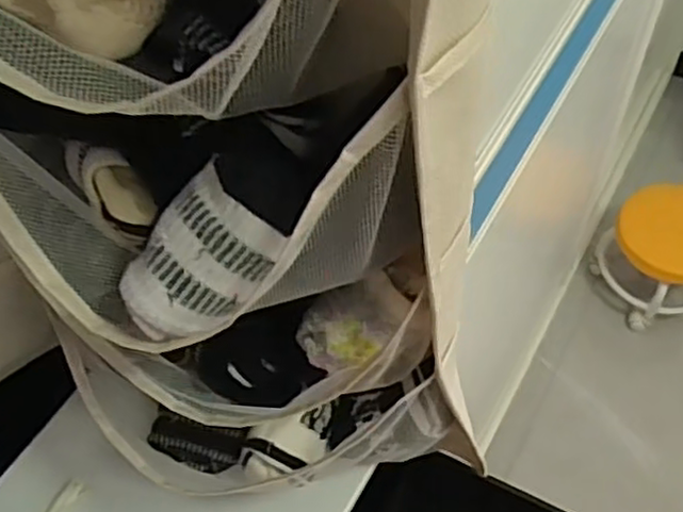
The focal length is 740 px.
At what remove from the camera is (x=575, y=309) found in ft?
5.586

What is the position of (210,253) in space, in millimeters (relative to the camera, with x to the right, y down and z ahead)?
(-53, 1, 309)

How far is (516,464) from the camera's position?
4.672 feet

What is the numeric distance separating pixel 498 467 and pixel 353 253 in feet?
4.000

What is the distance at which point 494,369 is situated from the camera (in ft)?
4.563

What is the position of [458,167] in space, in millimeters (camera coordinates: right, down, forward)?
(48, -33, 298)

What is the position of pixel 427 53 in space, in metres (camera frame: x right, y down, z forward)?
(0.029, -0.063, 0.245)

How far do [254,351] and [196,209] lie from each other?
0.455ft

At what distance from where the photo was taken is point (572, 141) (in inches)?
51.30

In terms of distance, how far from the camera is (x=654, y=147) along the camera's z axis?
84.36 inches

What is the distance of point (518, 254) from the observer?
4.319 feet

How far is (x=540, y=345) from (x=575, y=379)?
0.401 ft

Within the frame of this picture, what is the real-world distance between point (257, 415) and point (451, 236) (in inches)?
6.42

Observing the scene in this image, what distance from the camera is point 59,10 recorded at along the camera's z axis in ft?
0.901

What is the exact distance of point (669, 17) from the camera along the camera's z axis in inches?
80.85

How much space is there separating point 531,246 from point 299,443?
3.126 feet

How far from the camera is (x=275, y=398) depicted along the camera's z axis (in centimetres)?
43.5
